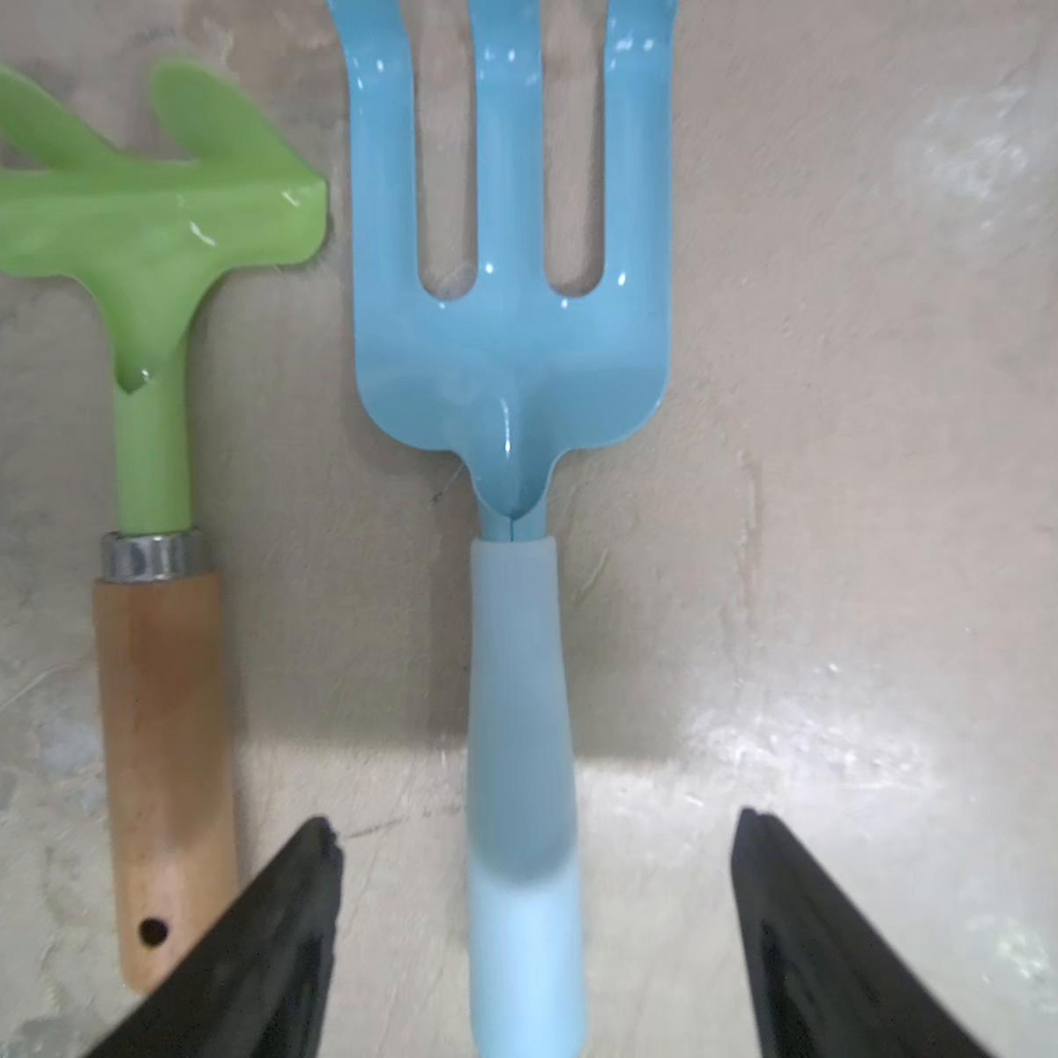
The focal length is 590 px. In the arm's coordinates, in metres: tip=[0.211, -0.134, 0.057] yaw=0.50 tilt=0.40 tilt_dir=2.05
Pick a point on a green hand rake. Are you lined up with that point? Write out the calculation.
Green hand rake: at (153, 238)
Spot straight below the gripper: (544, 790)
Gap right in the picture: about -0.077 m
Gap up in the picture: about 0.100 m
Picture right, in the arm's axes = (cos(yaw), sin(yaw)) = (cos(0.50), sin(0.50)) = (0.878, 0.479)
Picture up, in the arm's axes = (-sin(yaw), cos(yaw)) = (-0.479, 0.878)
Move = gap right * picture right + gap up * picture up = -0.077 * (0.878, 0.479) + 0.100 * (-0.479, 0.878) = (-0.116, 0.051) m
Target = tip + move = (0.211, -0.134) + (-0.116, 0.051) = (0.095, -0.083) m
Distance to move = sqrt((-0.116)^2 + 0.051^2) = 0.127 m
Lined up (within 0.02 m)? 0.127 >= 0.02, so no
